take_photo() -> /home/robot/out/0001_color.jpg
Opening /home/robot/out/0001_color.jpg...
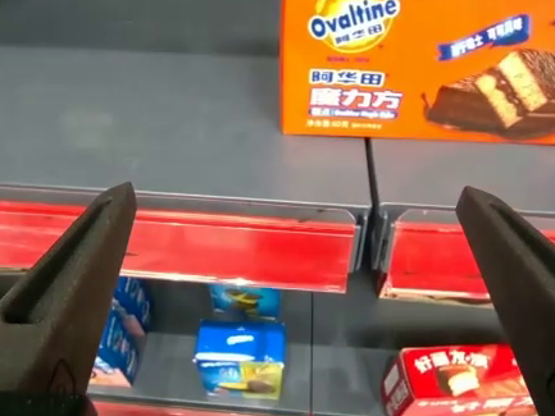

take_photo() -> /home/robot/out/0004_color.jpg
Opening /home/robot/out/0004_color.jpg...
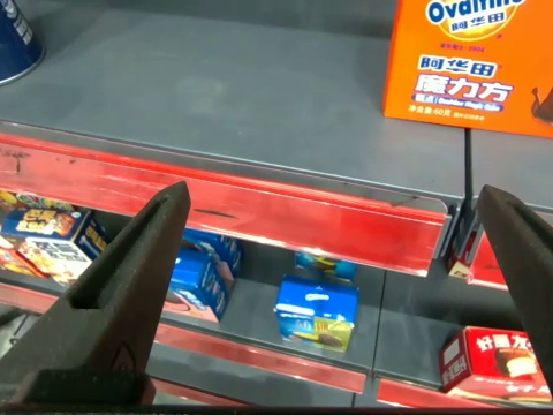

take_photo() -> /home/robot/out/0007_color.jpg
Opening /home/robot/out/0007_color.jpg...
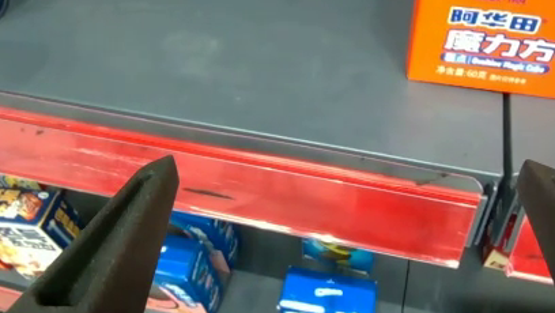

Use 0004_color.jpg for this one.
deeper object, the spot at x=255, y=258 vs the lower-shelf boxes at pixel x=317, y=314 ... The spot at x=255, y=258
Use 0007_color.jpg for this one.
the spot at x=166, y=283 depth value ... 51.2 cm
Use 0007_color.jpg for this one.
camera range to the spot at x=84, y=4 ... 30.7 cm
